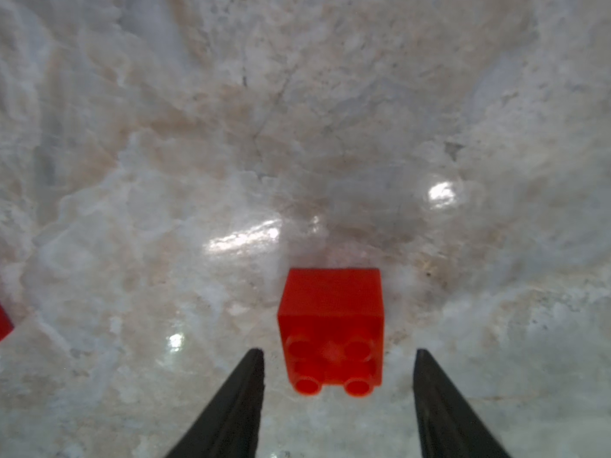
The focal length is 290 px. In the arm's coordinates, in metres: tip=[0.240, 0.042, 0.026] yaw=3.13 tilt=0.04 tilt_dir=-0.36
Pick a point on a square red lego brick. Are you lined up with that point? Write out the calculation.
Square red lego brick: at (331, 311)
Spot straight below the gripper: (346, 365)
Offset right in the image ≈ -0.004 m
Offset up in the image ≈ 0.021 m
Image right, in the arm's axes = (cos(yaw), sin(yaw)) = (cos(3.13), sin(3.13)) = (-1.000, 0.012)
Image up, in the arm's axes = (-sin(yaw), cos(yaw)) = (-0.012, -1.000)
Move = offset right × image right + offset up × image up = -0.004 × (-1.000, 0.012) + 0.021 × (-0.012, -1.000) = (0.004, -0.021) m
New position = tip + move = (0.240, 0.042) + (0.004, -0.021) = (0.244, 0.021) m
Length of the move = √(0.004² + (-0.021)²) = 0.021 m
Lined up (within 0.02 m)? 0.021 ≥ 0.02, so no
